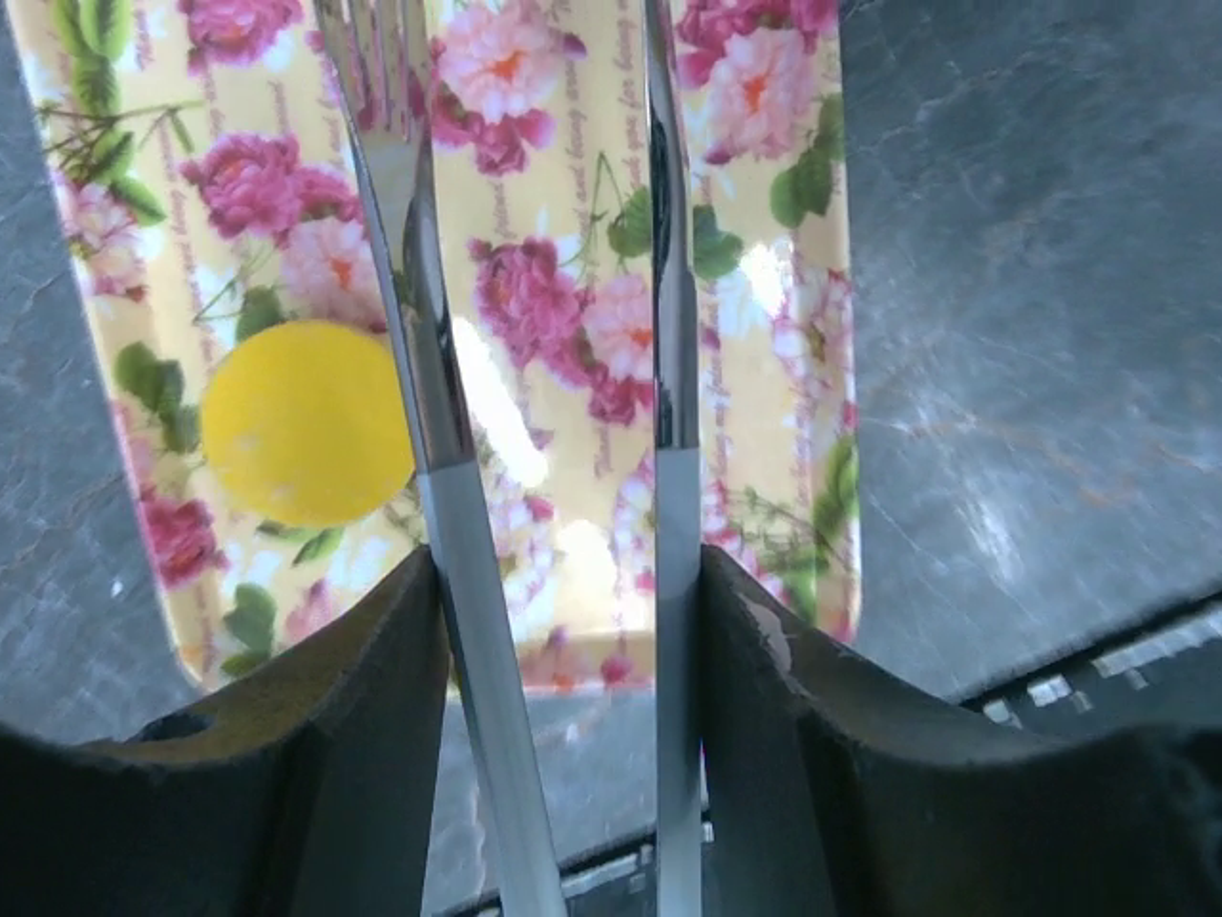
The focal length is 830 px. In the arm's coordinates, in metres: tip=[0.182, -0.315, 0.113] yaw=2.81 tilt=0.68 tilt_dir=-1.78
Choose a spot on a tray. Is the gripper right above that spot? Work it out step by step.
Tray: pixel (189, 123)
Where the gripper would land: (606, 455)
Offset right in the image ≈ -0.118 m
Offset up in the image ≈ 0.096 m
Image right, in the arm's axes = (cos(yaw), sin(yaw)) = (cos(2.81), sin(2.81)) = (-0.946, 0.326)
Image up, in the arm's axes = (-sin(yaw), cos(yaw)) = (-0.326, -0.946)
Move = offset right × image right + offset up × image up = -0.118 × (-0.946, 0.326) + 0.096 × (-0.326, -0.946) = (0.080, -0.129) m
Target = tip + move = (0.182, -0.315) + (0.080, -0.129) = (0.262, -0.444) m
Distance to move = √(0.080² + (-0.129)²) = 0.152 m
Lined up (within 0.02 m)? 0.152 ≥ 0.02, so no
